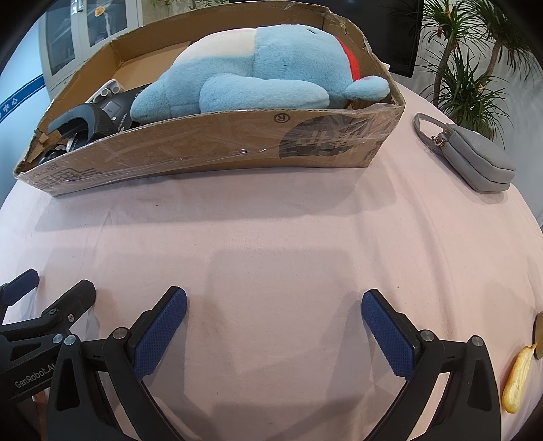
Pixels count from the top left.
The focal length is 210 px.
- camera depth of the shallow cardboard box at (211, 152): 0.14 m
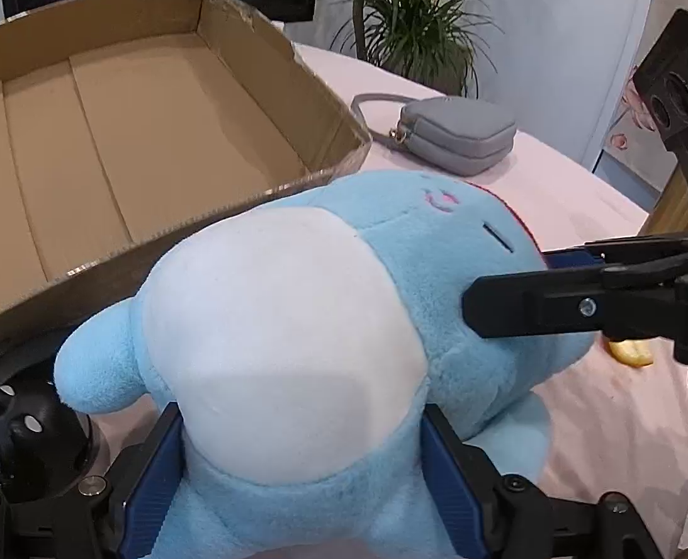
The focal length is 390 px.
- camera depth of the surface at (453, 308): 0.11 m
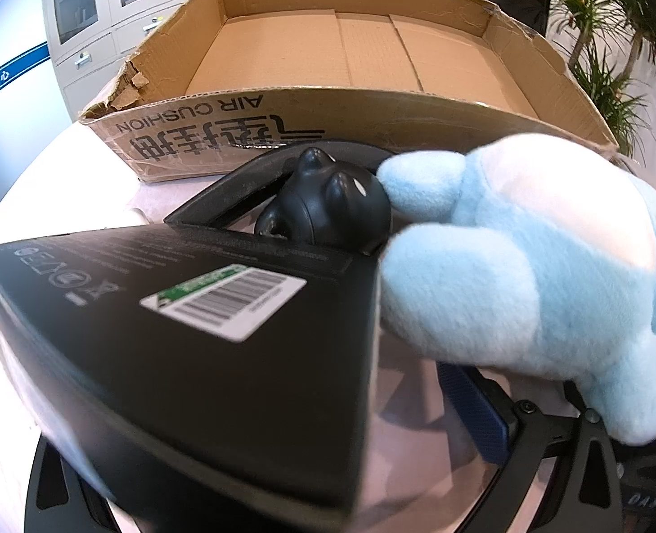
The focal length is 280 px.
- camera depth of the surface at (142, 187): 0.19 m
